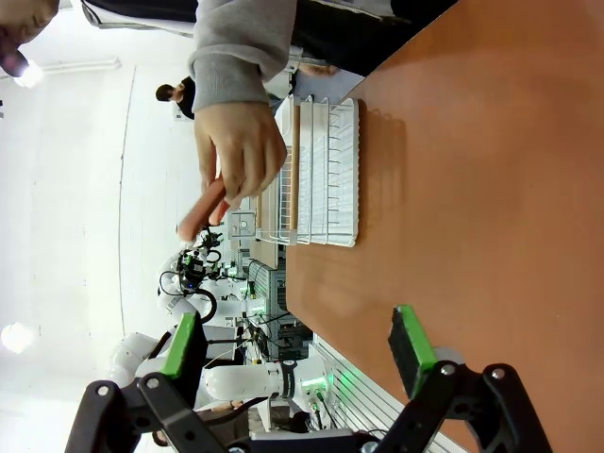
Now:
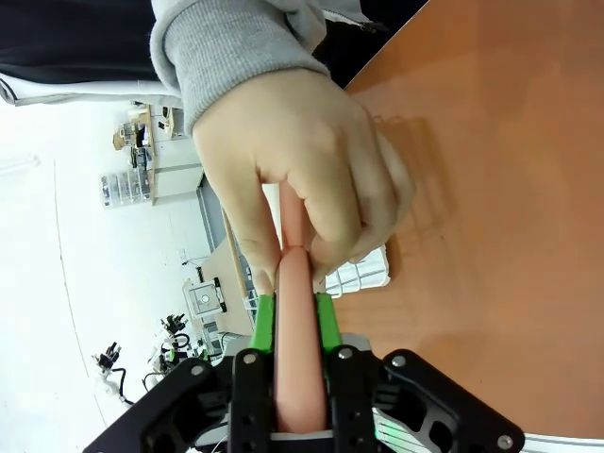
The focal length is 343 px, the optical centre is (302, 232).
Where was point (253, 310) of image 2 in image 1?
[279, 244]
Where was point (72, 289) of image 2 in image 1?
[126, 188]
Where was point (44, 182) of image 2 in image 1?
[122, 85]
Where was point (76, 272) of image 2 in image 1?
[134, 173]
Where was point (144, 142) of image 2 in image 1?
hidden
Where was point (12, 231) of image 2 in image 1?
[81, 125]
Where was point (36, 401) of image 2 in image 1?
[64, 283]
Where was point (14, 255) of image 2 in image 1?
[78, 146]
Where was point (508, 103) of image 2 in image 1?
[456, 127]
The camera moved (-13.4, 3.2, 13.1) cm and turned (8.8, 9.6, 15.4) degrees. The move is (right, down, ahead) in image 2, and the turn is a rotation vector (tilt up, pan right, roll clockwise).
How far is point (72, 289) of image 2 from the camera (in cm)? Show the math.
In image 1: (126, 188)
Lens distortion: too large to triangulate
Estimated depth ≈ 384.8 cm
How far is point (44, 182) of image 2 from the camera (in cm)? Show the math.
In image 1: (122, 85)
Lens distortion: too large to triangulate
Estimated depth ≈ 391.5 cm
